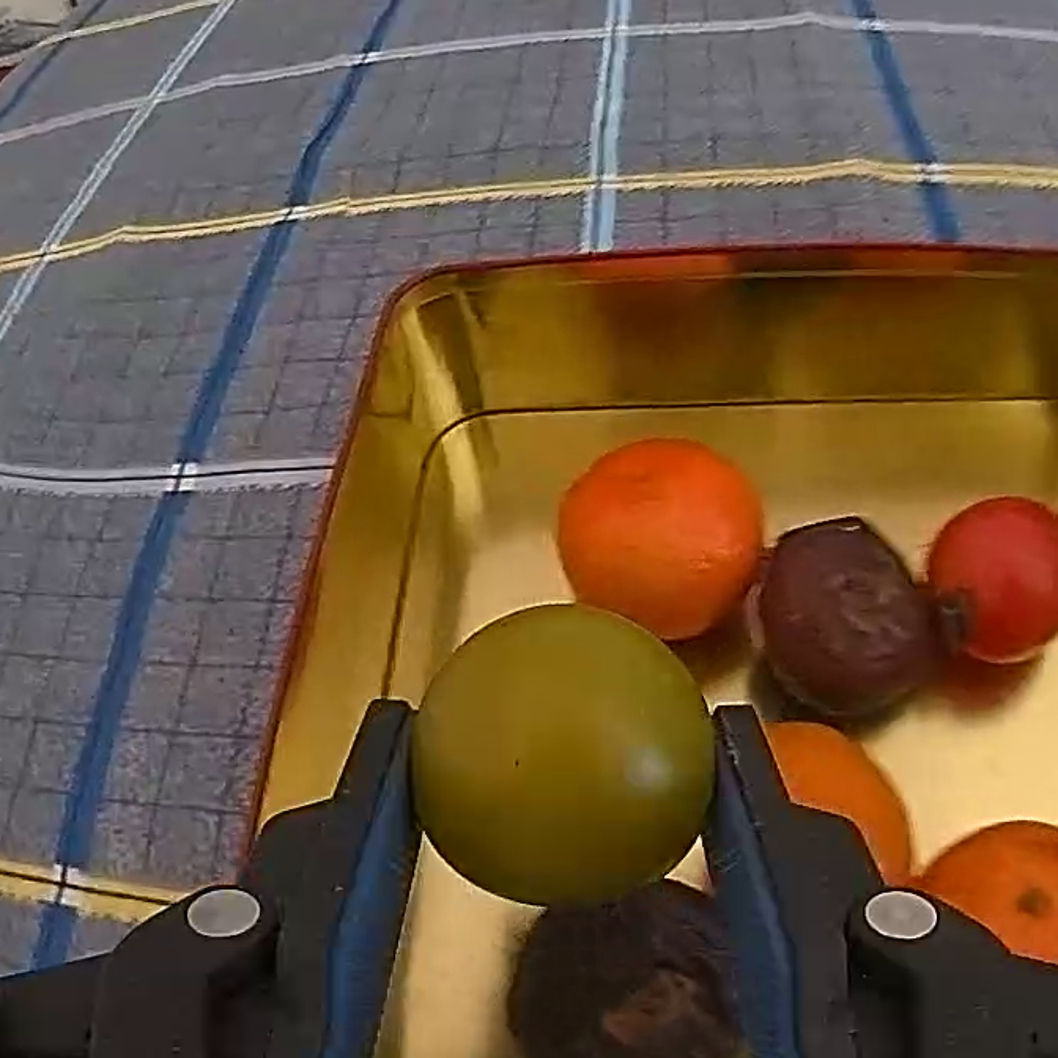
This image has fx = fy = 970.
(1) A time-of-flight sensor at the camera times light round trips. Which gives the shorter round trip: the green round fruit near 561,754 or the dark purple fruit near 844,617?
Solution: the green round fruit
(2) Tap the green round fruit near 561,754 on its left side, camera view. Does the green round fruit near 561,754 end up farther or closer, relative to the dark purple fruit near 844,617?
Solution: closer
(3) Starting from the centre of the picture, which direction leads away from the red fruit near 1009,578, right or left?
Solution: left
(4) If the arm reached for the image centre instead of the dark purple fruit near 844,617, which way would it be off from the dark purple fruit near 844,617, right or left?
Solution: left
(5) A mislabeled point sits on the green round fruit near 561,754 although it was supposed to mark the red fruit near 1009,578. Is the mistake an offset to the right or left?
Solution: left
